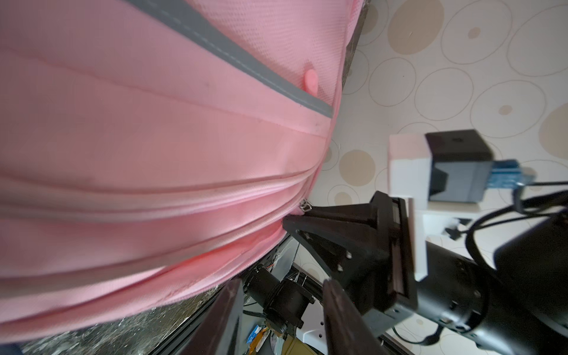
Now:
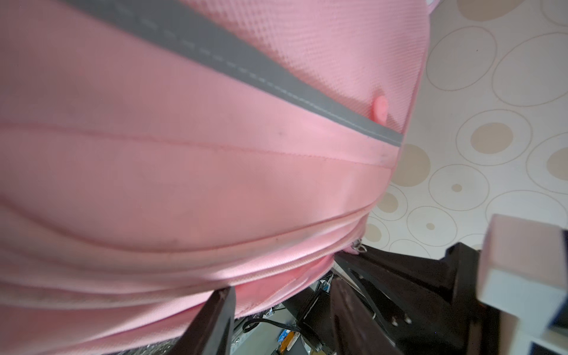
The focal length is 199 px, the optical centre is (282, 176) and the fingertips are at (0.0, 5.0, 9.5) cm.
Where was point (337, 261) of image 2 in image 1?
[286, 225]
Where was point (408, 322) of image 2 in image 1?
[349, 257]
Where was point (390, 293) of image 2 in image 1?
[332, 234]
